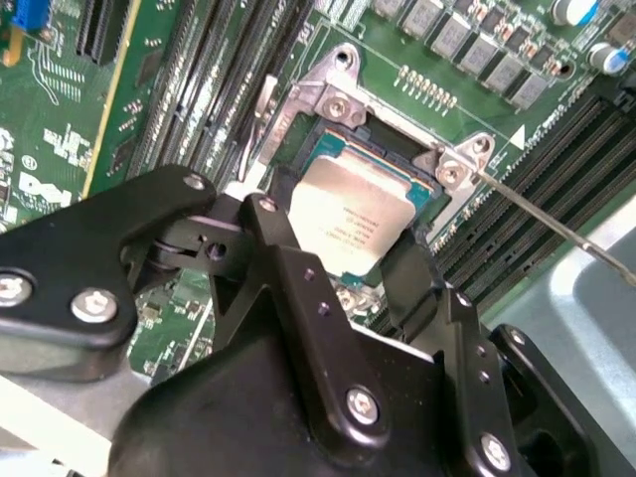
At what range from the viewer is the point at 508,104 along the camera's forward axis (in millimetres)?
128

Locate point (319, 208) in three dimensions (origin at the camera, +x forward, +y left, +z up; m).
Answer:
(0.142, -0.001, 0.010)

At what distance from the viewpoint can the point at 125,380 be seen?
63mm

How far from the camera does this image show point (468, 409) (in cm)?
7.5

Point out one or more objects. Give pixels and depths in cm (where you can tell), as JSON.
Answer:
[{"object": "thin wire locking lever", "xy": [552, 224]}, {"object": "cpu", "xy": [350, 211], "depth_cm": 14.3}]

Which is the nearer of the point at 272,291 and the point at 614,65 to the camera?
the point at 272,291

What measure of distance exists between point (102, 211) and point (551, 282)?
16.7 cm

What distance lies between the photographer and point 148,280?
99mm

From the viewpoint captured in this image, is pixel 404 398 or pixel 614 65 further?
pixel 614 65

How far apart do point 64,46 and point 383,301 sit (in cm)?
15.1

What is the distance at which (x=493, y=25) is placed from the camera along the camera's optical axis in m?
0.115

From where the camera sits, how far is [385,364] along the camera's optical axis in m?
0.083

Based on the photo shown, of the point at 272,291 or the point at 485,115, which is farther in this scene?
the point at 485,115

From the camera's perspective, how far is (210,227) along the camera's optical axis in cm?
9.8

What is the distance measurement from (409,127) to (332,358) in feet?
0.291

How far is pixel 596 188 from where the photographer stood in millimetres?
141

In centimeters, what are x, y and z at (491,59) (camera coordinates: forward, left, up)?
(11.5, -5.2, 5.2)

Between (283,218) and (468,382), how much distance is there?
59 mm
